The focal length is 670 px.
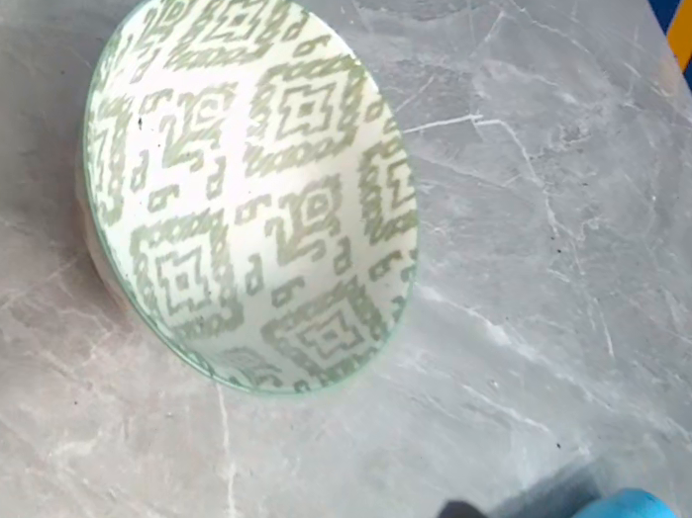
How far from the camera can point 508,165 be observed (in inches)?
14.95

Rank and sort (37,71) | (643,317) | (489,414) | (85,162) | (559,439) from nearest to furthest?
1. (85,162)
2. (37,71)
3. (489,414)
4. (559,439)
5. (643,317)

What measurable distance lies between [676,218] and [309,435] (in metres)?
0.300

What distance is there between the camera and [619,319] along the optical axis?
41.2 cm

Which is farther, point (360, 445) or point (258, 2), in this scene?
point (360, 445)

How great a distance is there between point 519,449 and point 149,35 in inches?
9.32

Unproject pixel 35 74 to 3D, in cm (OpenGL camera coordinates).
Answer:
(-10.5, 5.9, -20.7)

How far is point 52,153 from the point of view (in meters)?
0.208

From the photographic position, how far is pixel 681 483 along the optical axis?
0.414 meters

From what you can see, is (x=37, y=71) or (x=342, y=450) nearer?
(x=37, y=71)

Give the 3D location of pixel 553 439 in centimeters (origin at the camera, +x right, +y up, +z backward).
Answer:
(8.2, -7.2, -35.6)

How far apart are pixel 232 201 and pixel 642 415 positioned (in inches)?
9.92

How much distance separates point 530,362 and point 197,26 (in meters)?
0.223

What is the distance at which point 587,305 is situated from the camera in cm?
39.7

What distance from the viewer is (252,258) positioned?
0.241m

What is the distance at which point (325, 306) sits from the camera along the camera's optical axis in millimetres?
230

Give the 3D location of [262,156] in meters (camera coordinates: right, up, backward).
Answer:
(-0.031, 0.035, -0.246)

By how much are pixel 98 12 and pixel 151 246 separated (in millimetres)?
88

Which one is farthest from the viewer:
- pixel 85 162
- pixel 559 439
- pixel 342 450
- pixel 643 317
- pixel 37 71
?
pixel 643 317

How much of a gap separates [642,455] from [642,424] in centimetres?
1.3

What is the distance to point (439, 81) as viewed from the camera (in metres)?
0.357

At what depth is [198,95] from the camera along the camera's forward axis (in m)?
0.232

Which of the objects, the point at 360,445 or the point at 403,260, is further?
the point at 360,445
